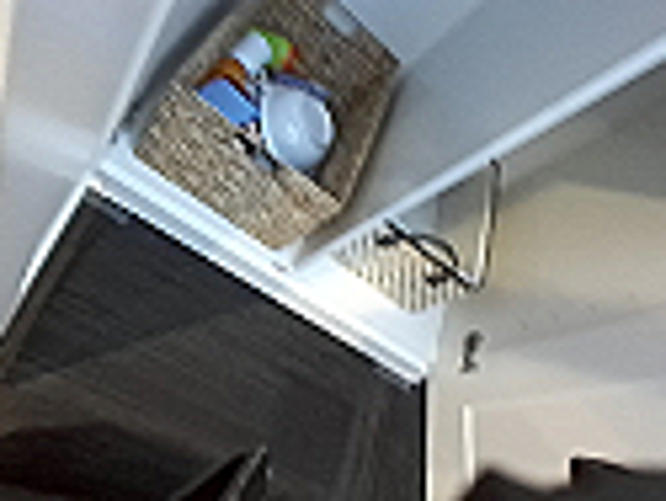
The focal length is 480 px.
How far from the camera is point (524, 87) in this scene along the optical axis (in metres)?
0.58

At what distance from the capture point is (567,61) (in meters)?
0.55

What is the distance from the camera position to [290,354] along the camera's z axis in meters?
0.94

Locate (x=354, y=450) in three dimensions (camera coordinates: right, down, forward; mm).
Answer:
(43, 404, 952)

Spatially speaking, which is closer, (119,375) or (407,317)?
(119,375)

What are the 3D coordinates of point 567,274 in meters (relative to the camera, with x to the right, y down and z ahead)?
(0.425, 0.044, 0.872)

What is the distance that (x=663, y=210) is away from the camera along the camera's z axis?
2.573 feet

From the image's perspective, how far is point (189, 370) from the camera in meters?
0.81

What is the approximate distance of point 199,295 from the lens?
2.855 ft

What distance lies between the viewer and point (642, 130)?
35.32 inches

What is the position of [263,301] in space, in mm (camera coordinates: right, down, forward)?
(-138, 101, 948)

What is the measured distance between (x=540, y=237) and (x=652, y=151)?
23.7cm

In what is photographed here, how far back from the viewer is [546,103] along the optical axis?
1.730 ft

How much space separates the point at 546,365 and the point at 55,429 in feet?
2.55

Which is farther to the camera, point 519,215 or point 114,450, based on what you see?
point 519,215

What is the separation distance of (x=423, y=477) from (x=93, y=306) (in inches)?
30.05

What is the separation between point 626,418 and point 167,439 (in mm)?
689

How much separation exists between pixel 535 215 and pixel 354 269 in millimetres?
396

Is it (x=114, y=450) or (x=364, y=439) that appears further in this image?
(x=364, y=439)

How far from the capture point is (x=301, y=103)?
2.984 feet

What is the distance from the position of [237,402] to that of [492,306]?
0.54 metres
